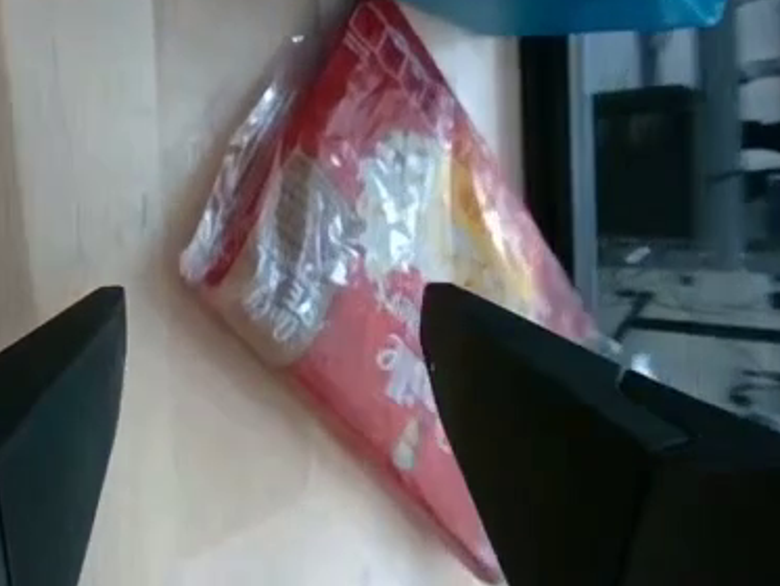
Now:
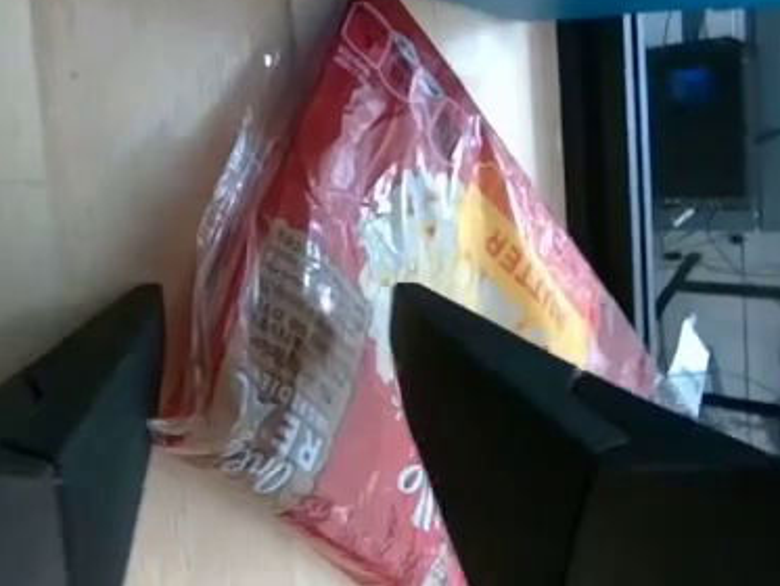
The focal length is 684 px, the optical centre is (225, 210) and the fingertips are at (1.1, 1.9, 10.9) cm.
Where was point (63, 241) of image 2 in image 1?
[166, 155]
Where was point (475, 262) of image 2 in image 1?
[448, 209]
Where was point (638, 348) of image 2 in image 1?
[577, 304]
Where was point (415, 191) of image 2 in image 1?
[403, 146]
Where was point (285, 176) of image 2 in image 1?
[303, 118]
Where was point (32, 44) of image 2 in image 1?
[152, 17]
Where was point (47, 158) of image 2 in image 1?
[158, 98]
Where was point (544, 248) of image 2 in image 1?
[502, 208]
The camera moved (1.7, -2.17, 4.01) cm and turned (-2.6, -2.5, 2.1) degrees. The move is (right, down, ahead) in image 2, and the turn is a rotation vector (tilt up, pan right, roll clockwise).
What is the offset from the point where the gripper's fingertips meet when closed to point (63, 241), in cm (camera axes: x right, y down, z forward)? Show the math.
In image 1: (166, 155)
Lens distortion: small
With the camera's turn undone = (166, 155) rotated by (2.6, 2.5, -2.1) degrees = (193, 125)
Disparity in x = 193 - 63 = 130 px
Pixels from centre = 193 - 225 = -32 px
Depth = (focal length × move right - pixels from centre × move ahead) / disparity = (684 × 1.7 - (-32) × 4.01) / 130 = (1162.8 - (-128.32)) / 130 = 1291.12 / 130 = 9.9 cm
Right of the camera = (x - centre x) × depth / focal length = (63 - 225) × 9.9 / 684 = -2.3 cm
Down from the camera = (y - centre y) × depth / focal length = (241 - 210) × 9.9 / 684 = 0.4 cm
From the fingertips = (right, down, depth) - fingertips = (-2.3, 0.4, 9.9) - (1.1, 1.9, 10.9) = (-3.4, -1.5, -1.0) cm
Between the fingers? maybe
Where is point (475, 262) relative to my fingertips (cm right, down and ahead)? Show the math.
In image 1: (448, 209)
Lens distortion: small
With the camera's turn undone = (448, 209) rotated by (2.6, 2.5, -2.1) degrees = (481, 169)
Disparity in y = 169 - 262 = -93 px
Pixels from centre = 169 - 210 = -41 px
Depth = (focal length × move down - pixels from centre × move ahead) / disparity = (684 × (-2.17) - (-41) × 4.01) / (-93) = (-1484.28 - (-164.41)) / (-93) = -1319.87 / (-93) = 14.2 cm
Right of the camera = (x - centre x) × depth / focal length = (475 - 225) × 14.2 / 684 = 5.2 cm
Down from the camera = (y - centre y) × depth / focal length = (262 - 210) × 14.2 / 684 = 1.1 cm
From the fingertips = (right, down, depth) - fingertips = (5.2, 1.1, 14.2) - (1.1, 1.9, 10.9) = (4.1, -0.8, 3.3) cm
Between the fingers? no
